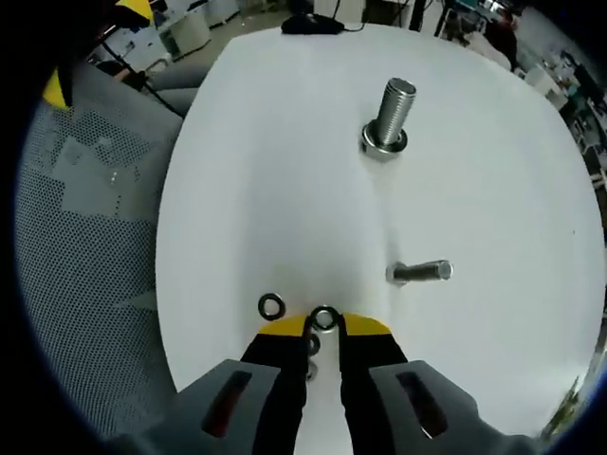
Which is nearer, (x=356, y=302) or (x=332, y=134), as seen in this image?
(x=356, y=302)

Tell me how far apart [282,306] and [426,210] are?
12.4cm

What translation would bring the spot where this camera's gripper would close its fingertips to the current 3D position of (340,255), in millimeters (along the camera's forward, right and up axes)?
(3, 3, 36)

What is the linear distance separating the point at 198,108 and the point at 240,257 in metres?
0.196

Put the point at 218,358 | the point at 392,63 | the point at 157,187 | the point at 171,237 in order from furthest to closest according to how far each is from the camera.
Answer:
1. the point at 392,63
2. the point at 157,187
3. the point at 171,237
4. the point at 218,358

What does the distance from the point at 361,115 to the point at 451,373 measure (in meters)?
0.239

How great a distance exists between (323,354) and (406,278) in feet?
0.238

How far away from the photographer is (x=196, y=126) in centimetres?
17.2

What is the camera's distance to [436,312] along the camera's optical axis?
0.116 m

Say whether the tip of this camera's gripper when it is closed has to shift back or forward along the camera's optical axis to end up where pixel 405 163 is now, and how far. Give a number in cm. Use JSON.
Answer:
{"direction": "forward", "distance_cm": 1.9}

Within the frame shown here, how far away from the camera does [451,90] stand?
0.177 meters

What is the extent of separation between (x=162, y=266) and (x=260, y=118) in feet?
0.539

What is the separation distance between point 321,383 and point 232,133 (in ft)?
0.727

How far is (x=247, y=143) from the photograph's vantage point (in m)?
0.159

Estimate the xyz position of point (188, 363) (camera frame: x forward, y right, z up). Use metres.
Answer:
(0.111, -0.109, -0.115)

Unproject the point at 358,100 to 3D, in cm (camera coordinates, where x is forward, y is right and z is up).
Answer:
(16.8, 3.9, 12.6)

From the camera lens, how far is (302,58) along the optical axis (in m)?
0.197

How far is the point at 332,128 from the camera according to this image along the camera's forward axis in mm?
159

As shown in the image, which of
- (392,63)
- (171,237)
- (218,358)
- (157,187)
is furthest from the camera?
(392,63)

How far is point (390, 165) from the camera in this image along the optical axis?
0.147 meters

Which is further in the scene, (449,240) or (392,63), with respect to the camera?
(392,63)

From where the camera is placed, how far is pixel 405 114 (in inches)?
4.18

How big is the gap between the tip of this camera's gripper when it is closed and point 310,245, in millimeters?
46

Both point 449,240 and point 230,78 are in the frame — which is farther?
point 230,78

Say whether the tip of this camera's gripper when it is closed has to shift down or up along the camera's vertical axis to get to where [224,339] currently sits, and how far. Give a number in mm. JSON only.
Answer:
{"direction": "down", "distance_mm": 28}

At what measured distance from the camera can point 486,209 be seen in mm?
133

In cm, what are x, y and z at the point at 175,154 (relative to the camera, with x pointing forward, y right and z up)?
(16.4, -15.2, 7.7)
